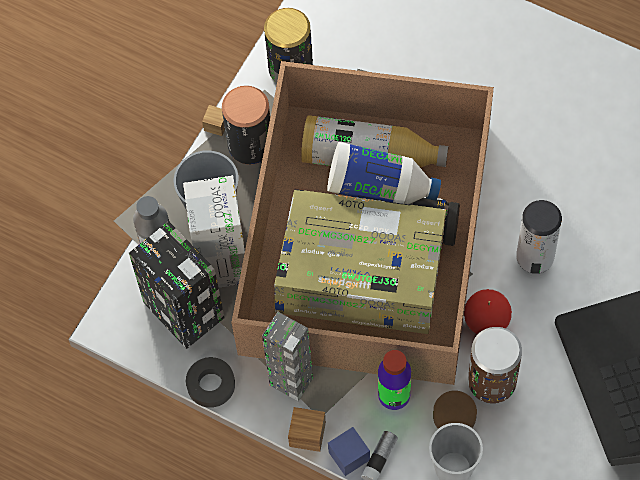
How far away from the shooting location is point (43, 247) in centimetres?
334.9

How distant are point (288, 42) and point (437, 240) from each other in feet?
1.22

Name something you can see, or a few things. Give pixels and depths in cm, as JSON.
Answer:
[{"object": "box", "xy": [359, 261], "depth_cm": 250.4}]

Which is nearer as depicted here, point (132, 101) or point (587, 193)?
point (587, 193)

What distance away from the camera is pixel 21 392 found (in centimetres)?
323.6

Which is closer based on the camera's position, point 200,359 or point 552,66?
point 200,359

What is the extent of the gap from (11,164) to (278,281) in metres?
1.08

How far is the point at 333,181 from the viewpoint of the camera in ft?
8.38

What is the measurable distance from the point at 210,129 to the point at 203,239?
0.29 meters

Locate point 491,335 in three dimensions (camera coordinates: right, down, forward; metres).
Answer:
(0.224, 0.125, 2.470)

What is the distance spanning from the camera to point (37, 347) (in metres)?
3.27

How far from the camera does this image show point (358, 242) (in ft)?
8.28

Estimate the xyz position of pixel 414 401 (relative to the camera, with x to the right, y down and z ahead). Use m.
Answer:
(0.128, 0.219, 2.564)

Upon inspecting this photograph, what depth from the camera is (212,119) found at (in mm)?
2721

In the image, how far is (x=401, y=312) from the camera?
2483 millimetres

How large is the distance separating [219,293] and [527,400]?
44.2 cm

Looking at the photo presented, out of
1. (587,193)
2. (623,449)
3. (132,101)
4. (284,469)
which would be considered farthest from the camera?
(132,101)

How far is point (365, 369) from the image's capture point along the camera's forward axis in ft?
8.44
